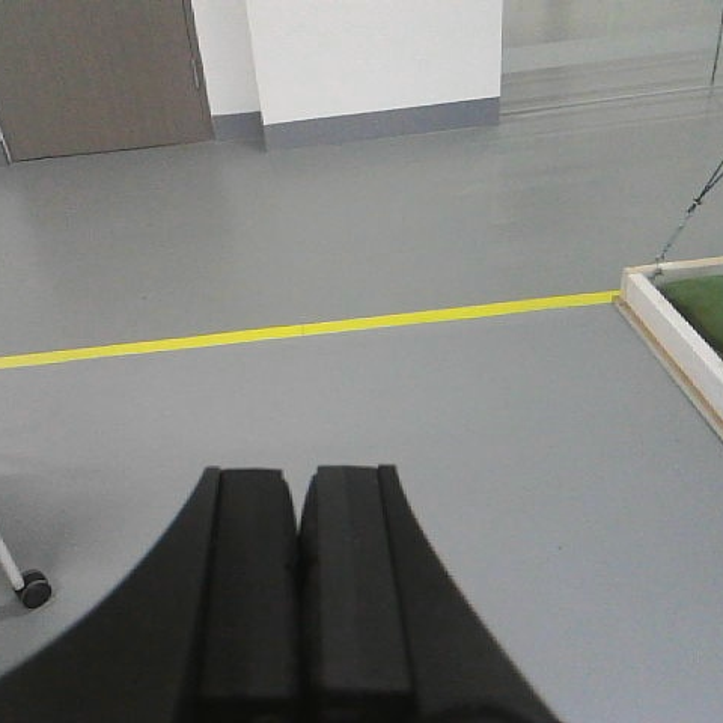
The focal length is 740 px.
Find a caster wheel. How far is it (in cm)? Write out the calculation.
Pixel: (35, 594)
Endpoints: (22, 573), (42, 603)
Size in the image = sqrt((42 - 22)^2 + (603 - 573)^2) = 36 px
Actual size ≈ 5.9 cm
Depth = focal length * actual size / size in the image = 740 * 5.9 / 36 = 121.3 cm
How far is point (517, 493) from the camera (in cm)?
130.7
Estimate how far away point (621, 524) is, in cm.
122.0
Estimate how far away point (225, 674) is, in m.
0.087
